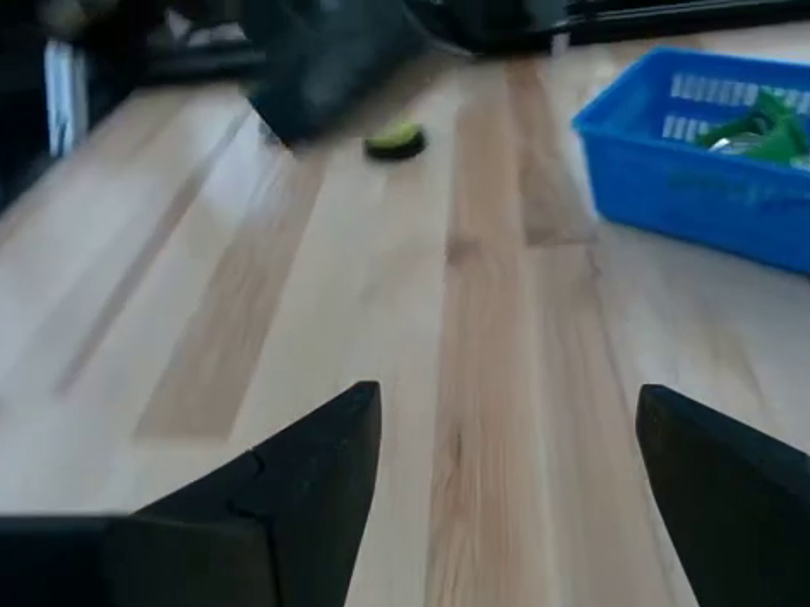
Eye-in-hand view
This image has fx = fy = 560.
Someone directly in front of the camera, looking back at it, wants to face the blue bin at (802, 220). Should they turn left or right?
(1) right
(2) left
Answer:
2
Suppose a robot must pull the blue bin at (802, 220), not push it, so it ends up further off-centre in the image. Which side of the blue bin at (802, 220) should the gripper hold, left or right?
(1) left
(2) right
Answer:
2
